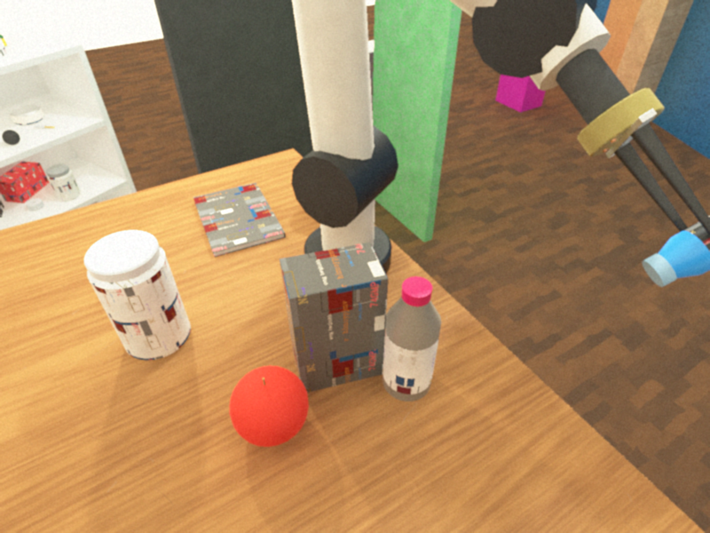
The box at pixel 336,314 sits 19 inches from the camera.
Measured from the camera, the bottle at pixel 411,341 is 19 inches away.
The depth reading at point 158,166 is 102 inches.
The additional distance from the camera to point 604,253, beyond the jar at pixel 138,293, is 59 inches.
